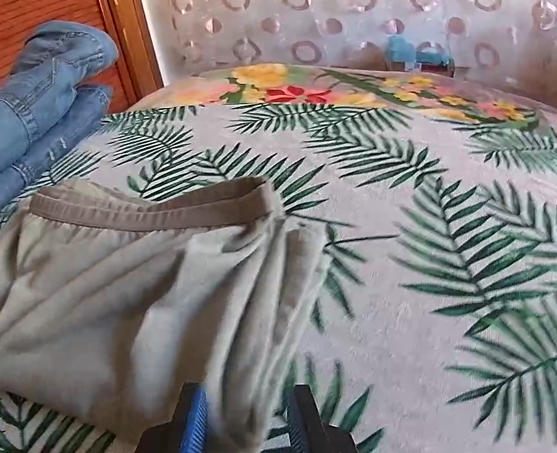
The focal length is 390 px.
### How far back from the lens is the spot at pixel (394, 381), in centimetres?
14.2 centimetres

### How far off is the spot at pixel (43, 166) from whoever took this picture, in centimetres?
34.2 centimetres

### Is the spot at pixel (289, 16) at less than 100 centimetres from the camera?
no

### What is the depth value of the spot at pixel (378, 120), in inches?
13.0 inches

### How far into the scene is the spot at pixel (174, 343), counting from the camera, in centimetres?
14.4 centimetres

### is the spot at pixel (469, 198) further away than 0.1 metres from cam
yes

